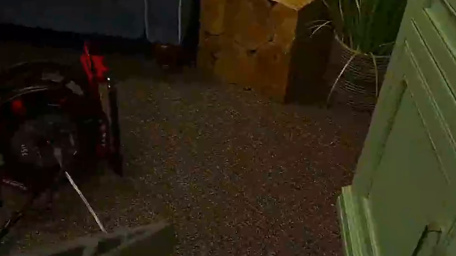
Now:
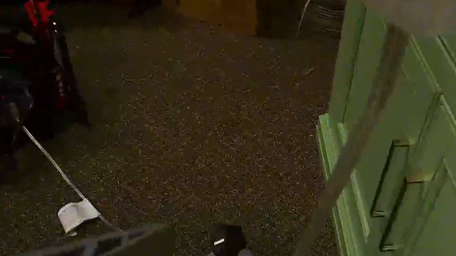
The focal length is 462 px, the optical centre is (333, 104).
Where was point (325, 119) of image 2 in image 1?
[347, 191]
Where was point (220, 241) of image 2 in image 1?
out of view
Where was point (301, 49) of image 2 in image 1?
[325, 119]
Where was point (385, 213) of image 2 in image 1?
out of view
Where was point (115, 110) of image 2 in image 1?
[149, 163]
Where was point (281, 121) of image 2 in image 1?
[304, 188]
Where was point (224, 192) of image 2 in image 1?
[248, 253]
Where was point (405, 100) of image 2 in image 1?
[439, 189]
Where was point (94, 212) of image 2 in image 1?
out of view
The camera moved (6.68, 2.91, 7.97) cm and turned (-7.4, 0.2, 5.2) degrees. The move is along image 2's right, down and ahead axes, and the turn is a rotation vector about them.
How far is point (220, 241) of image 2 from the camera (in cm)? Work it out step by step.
Match in image 1: out of view, so can't triangulate
Depth by eye ~ 74.2 cm
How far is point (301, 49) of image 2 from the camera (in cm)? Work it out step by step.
Match in image 1: (325, 119)
Lens distortion: small
Corrected for the turn = (325, 119) rotated by (7.4, -0.2, -5.2) degrees = (322, 60)
Shift in x = 322 - 301 = 21 px
Pixels from centre = 322 - 333 = -11 px
Depth = (focal length * move right - pixels from centre * move ahead) / shift = (462 * 6.68 - (-11) * 7.97) / 21 = (3086.16 - (-87.67)) / 21 = 3173.83 / 21 = 151.1 cm
